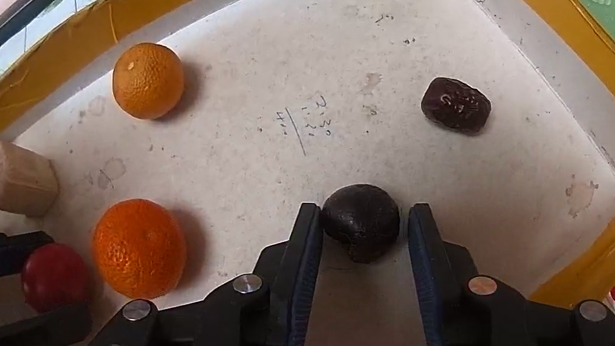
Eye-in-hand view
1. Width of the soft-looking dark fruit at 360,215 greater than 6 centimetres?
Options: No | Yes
No
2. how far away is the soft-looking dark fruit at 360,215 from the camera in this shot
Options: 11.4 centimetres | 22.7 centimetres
11.4 centimetres
